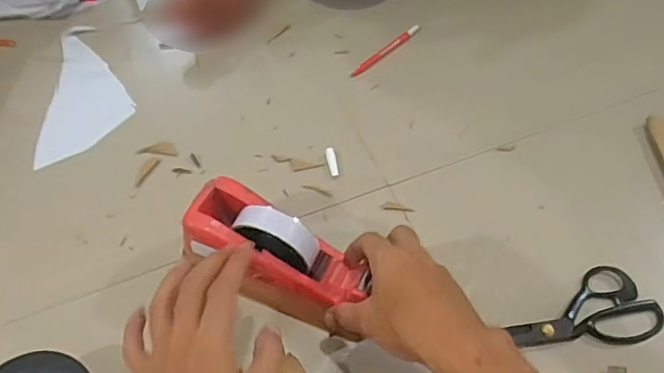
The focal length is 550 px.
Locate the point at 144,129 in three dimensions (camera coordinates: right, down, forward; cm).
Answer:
(-23.2, -7.1, 68.5)

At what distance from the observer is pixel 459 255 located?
60.5 centimetres

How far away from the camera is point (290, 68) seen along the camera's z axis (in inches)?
29.56

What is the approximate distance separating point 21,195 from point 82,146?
0.285ft

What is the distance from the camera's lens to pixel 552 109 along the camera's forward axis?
2.399 feet

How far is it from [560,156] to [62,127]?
610 millimetres

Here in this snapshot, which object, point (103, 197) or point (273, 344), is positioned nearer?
point (273, 344)

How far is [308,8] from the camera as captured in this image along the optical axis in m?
0.821

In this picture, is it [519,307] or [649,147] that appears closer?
[519,307]

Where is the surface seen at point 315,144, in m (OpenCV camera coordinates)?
(-0.021, -0.052, 0.675)

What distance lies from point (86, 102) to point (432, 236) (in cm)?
46.3

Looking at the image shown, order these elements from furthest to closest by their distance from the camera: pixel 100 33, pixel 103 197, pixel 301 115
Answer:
pixel 100 33, pixel 301 115, pixel 103 197

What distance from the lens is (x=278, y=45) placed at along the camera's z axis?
2.546ft

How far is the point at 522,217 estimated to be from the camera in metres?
0.631

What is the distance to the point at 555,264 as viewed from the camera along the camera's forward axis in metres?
0.594

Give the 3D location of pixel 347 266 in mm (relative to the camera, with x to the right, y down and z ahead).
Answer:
(14, 74, 514)

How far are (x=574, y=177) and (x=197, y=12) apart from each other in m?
0.564

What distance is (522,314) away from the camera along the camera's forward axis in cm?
55.9

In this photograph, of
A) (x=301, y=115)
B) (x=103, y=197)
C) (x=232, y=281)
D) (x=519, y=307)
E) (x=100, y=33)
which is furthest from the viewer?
(x=100, y=33)

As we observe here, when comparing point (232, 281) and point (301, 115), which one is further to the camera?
point (301, 115)

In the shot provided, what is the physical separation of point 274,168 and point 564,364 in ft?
1.217

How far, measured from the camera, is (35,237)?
0.601m

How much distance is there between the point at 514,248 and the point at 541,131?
176 millimetres
